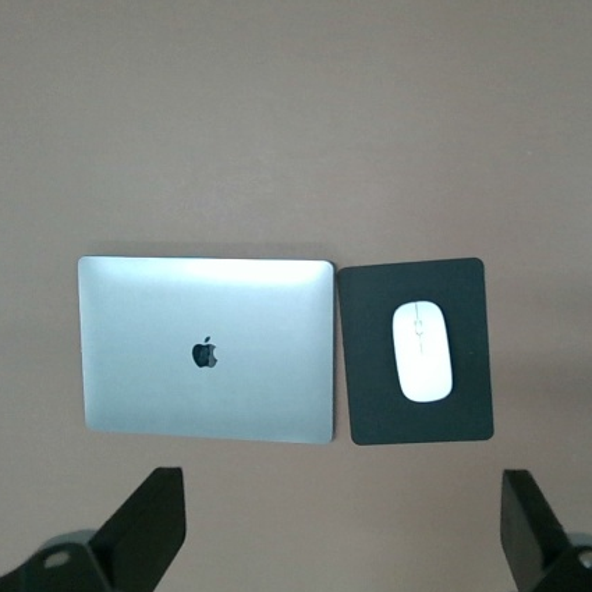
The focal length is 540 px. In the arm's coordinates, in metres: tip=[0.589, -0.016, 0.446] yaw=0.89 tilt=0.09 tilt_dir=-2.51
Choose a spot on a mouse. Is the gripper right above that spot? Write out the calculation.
Mouse: at (419, 325)
Going straight down, the gripper lands at: (402, 323)
Gap right in the picture ≈ 0.018 m
Gap up in the picture ≈ -0.002 m
Picture right, in the arm's axes = (cos(yaw), sin(yaw)) = (cos(0.89), sin(0.89)) = (0.629, 0.777)
Picture up, in the arm's axes = (-sin(yaw), cos(yaw)) = (-0.777, 0.629)
Move = gap right × picture right + gap up × picture up = 0.018 × (0.629, 0.777) + (-0.002) × (-0.777, 0.629) = (0.013, 0.013) m
Target = tip + move = (0.589, -0.016) + (0.013, 0.013) = (0.602, -0.003) m
Length of the move = √(0.013² + 0.013²) = 0.018 m
Lined up (within 0.02 m)? 0.018 < 0.02, so yes
